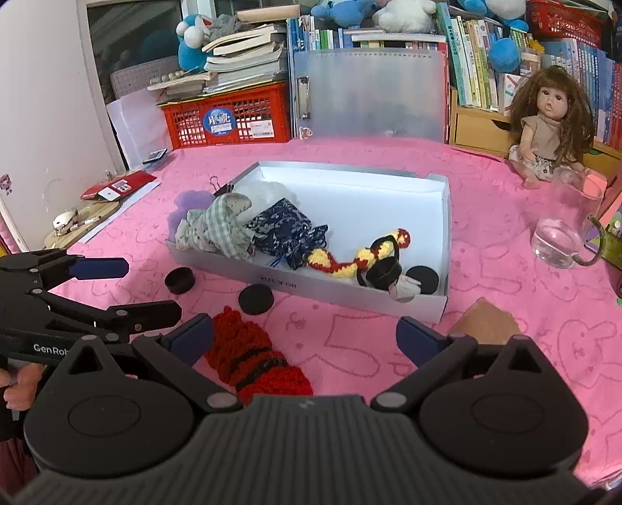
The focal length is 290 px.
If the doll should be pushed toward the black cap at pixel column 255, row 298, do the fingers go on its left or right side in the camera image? right
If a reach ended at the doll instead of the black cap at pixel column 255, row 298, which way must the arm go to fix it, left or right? left
